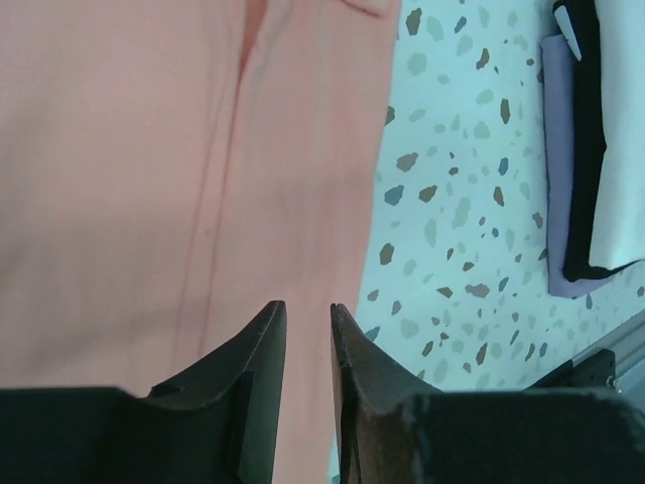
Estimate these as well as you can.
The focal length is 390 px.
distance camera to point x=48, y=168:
177mm
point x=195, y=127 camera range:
203mm
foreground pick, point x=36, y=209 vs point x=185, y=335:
point x=36, y=209
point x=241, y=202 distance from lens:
223mm
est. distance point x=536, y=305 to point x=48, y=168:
401mm
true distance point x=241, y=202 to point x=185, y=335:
80mm
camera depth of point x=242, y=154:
220mm
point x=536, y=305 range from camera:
383mm
